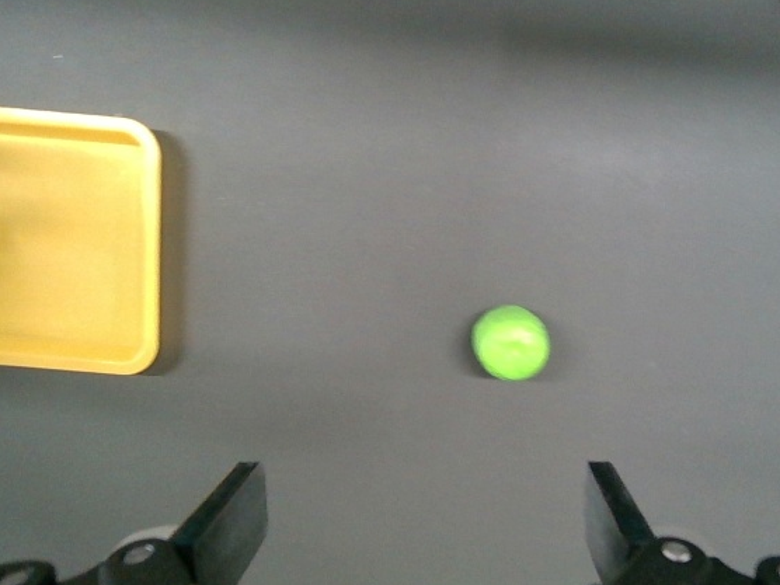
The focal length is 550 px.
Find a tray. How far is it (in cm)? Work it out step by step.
Position in the image: (76, 174)
Edge pixels: (78, 115), (78, 369)
Apparent size = 369 - 115 = 254 px
Real size: about 26.1 cm
Depth = focal length * real size / apparent size = 550 * 26.1 / 254 = 56.5 cm
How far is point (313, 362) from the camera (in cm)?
59.6
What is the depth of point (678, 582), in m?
0.10
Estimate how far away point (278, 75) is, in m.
0.55
